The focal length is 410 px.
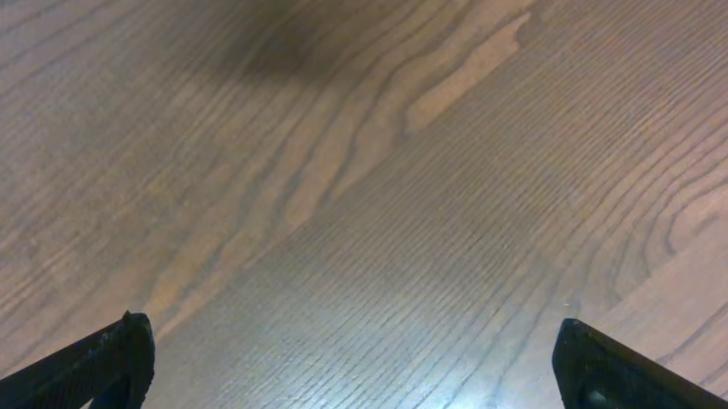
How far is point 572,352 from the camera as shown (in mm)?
90

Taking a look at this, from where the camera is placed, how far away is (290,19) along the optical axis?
28.1cm

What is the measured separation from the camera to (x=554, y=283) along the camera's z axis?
11.15 inches

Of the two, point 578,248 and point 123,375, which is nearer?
point 123,375

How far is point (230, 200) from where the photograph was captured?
0.904 ft

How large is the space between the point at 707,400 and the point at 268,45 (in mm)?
285

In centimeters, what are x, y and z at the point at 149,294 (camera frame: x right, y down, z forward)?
(-14.6, 6.1, 27.1)

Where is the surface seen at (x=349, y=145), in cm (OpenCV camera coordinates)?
(-1.0, -4.1, 28.0)

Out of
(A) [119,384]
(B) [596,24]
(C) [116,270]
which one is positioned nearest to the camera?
(A) [119,384]

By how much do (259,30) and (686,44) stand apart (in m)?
0.30

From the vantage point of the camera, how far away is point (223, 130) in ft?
0.91

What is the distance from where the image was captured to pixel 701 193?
290mm

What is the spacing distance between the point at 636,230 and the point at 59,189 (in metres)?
0.40

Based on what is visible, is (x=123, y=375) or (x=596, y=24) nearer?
(x=123, y=375)

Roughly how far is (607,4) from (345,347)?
0.999 ft

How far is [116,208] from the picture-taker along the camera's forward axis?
10.70 inches

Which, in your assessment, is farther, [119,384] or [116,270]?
[116,270]

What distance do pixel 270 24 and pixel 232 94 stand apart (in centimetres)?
5.6

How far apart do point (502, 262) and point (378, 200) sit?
9.5cm

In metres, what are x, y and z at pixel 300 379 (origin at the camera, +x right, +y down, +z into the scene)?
(-0.043, 0.118, 0.273)

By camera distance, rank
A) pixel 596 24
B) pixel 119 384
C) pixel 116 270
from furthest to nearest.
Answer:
1. pixel 596 24
2. pixel 116 270
3. pixel 119 384

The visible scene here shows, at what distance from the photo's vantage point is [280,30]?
0.921ft

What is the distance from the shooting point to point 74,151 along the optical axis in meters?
0.27
